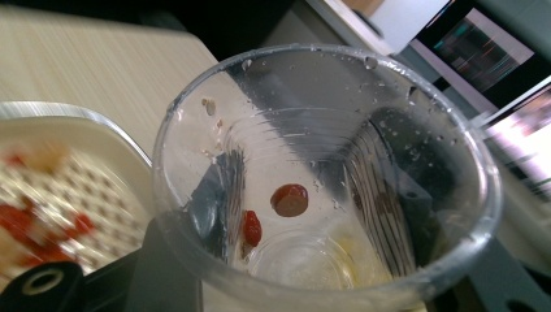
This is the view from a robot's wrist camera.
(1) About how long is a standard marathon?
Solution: About 42 kilometers
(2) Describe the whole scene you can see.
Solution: A clear plastic cup with a few small red pieces and droplets inside is right in front of the camera, with dark gripper parts around it. To the left, a pale container with a pattern of holes holds more red pieces near a light wood-look surface. The background is blurry, with what look like screens in the upper right.
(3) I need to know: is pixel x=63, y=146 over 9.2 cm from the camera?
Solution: yes
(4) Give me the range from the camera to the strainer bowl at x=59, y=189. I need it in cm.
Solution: 17.5
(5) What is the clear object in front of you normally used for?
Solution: It is normally used for holding drinks.
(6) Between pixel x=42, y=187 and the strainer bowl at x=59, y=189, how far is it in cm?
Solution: 0.8
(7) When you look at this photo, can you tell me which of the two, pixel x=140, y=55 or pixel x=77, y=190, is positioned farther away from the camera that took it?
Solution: pixel x=140, y=55
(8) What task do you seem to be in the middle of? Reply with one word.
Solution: Pouring
